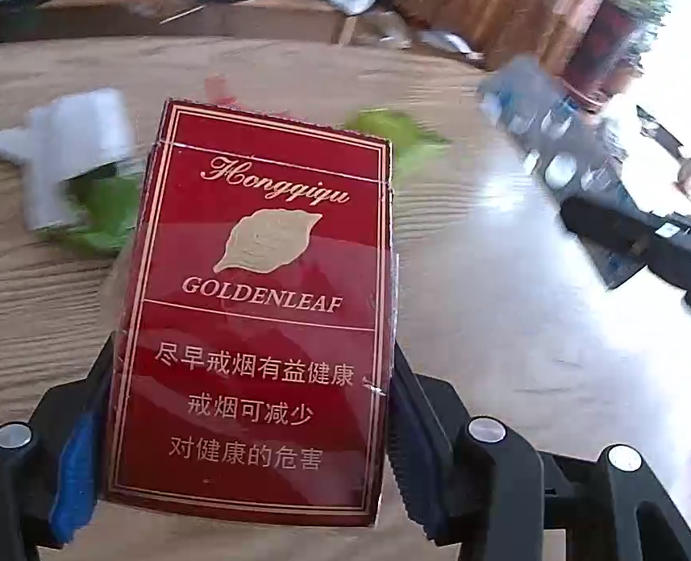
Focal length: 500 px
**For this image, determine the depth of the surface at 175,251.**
9.8 cm

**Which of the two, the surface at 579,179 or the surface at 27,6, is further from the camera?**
the surface at 27,6

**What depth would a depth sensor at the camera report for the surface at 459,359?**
28.6 cm

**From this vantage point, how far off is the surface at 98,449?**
8.4 cm

